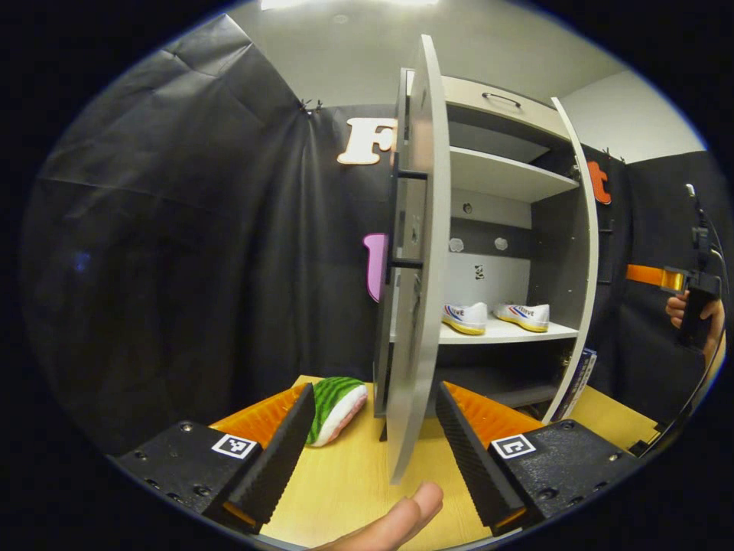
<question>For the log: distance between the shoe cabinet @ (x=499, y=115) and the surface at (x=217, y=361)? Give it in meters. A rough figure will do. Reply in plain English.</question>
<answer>The direct distance between the shoe cabinet @ (x=499, y=115) and the surface at (x=217, y=361) works out to 1.11 meters.</answer>
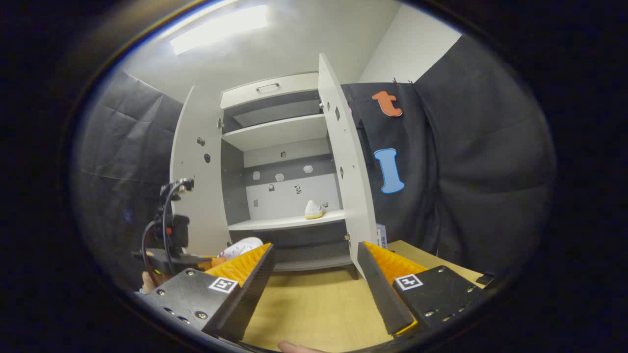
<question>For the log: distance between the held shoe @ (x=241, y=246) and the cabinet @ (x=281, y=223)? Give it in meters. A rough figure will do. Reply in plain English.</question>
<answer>The direct distance between the held shoe @ (x=241, y=246) and the cabinet @ (x=281, y=223) works out to 0.22 meters.</answer>
